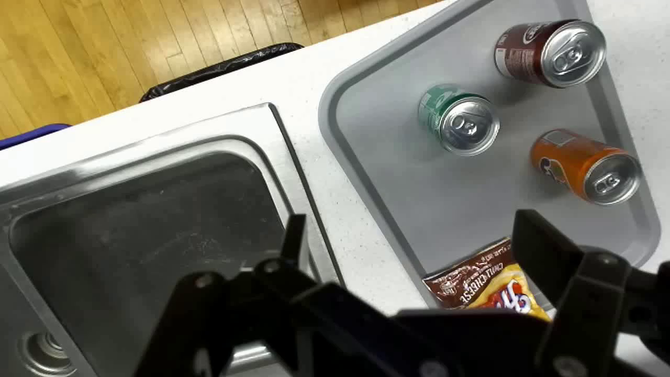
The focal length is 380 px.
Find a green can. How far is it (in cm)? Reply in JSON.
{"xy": [457, 113], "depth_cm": 33.9}
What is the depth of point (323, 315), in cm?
8.5
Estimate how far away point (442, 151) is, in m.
0.46
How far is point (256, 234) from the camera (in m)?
0.64
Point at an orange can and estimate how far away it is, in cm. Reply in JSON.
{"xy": [592, 166], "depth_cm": 35.9}
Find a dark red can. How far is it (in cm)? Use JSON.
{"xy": [550, 53], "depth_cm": 32.3}
